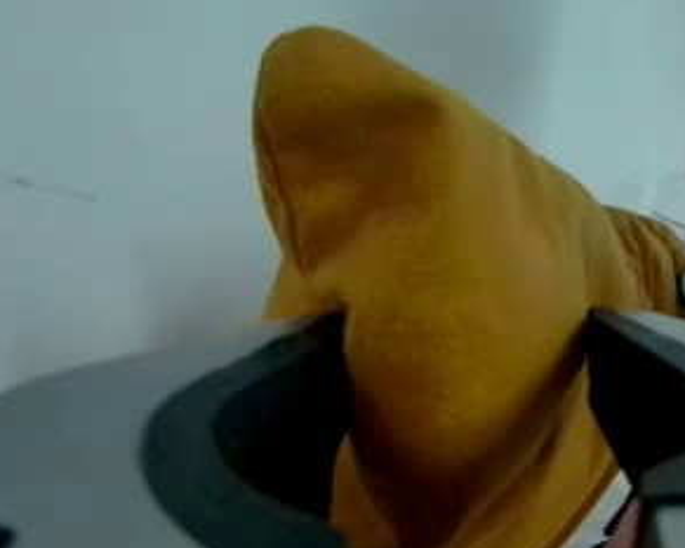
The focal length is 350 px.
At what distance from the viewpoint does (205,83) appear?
0.21m

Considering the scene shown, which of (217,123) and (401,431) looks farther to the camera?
(217,123)

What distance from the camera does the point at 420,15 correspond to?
0.775 feet

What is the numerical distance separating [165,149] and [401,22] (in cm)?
19.8

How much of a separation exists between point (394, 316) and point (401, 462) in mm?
38

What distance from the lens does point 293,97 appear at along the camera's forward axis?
7.3cm

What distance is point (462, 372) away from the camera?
0.07 meters

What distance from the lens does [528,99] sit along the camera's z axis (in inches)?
14.37

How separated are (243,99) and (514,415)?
0.23 meters

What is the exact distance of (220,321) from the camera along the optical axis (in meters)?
0.33

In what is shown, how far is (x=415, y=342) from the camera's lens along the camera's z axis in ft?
0.24

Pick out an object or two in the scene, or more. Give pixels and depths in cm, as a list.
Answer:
- orange pillow [446,346]: 7.3 cm

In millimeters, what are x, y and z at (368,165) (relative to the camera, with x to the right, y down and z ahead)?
(5, -23, 77)

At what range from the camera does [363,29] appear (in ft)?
0.75

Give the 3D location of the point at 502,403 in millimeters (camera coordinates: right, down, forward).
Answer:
(33, 31, 77)

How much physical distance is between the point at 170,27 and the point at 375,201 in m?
0.20

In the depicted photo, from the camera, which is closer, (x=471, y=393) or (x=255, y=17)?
(x=471, y=393)

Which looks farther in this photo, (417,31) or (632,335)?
(417,31)
